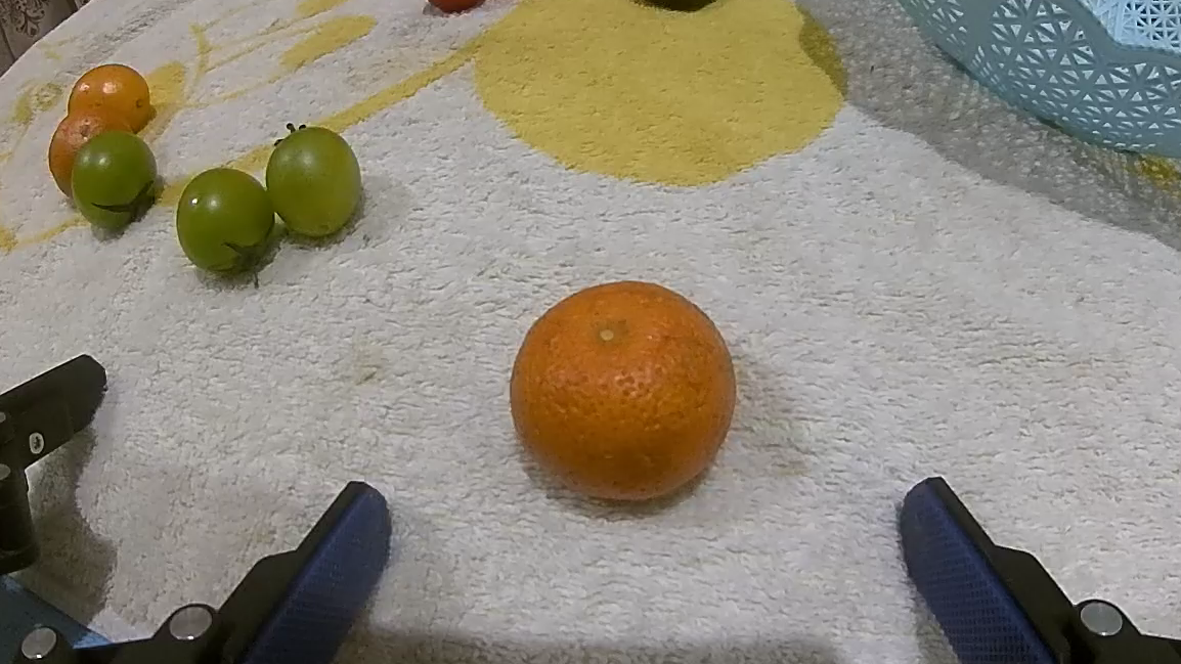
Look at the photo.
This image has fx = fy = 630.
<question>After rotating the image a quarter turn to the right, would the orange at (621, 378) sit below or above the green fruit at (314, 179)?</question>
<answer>Below</answer>
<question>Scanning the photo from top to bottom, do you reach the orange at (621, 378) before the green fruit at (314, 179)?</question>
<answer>No</answer>
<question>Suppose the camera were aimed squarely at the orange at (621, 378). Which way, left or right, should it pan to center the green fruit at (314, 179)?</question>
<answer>Left</answer>
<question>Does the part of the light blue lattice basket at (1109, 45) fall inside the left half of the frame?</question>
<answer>No</answer>
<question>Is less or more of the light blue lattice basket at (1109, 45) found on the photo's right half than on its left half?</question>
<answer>More</answer>
